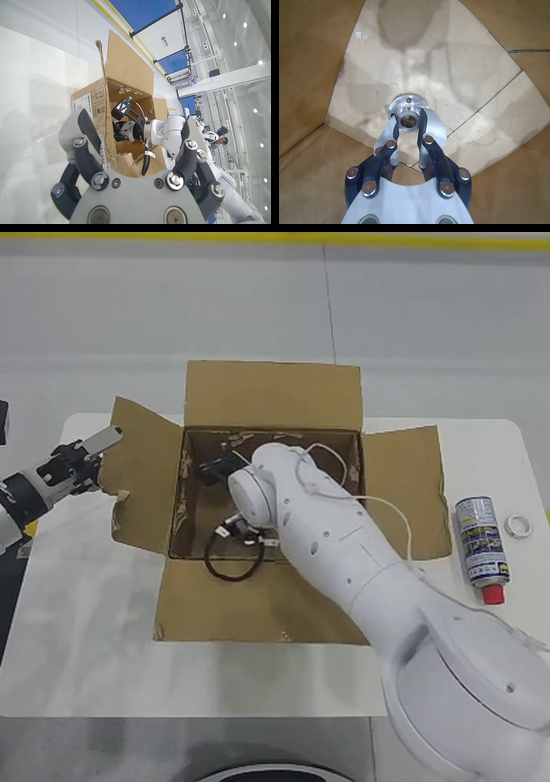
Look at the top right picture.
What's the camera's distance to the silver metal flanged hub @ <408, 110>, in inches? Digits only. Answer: 5.0
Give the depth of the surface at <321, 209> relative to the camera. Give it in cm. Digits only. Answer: 9.6
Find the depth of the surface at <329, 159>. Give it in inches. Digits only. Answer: 5.3
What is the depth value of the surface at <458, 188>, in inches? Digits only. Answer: 2.5
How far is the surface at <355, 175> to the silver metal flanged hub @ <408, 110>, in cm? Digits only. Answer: 7.9
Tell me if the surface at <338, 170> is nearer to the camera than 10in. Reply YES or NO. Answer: YES.
